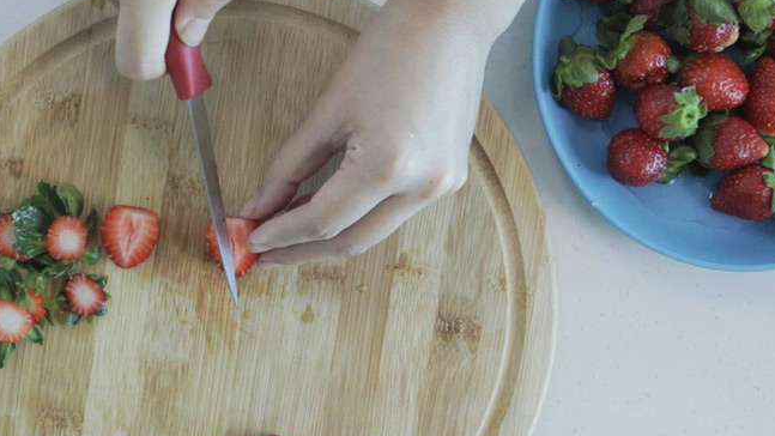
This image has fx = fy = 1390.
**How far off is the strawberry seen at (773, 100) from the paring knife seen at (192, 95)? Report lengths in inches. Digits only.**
11.8

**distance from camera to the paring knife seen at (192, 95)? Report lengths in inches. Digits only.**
25.4

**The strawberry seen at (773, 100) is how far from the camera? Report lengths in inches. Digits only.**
27.9

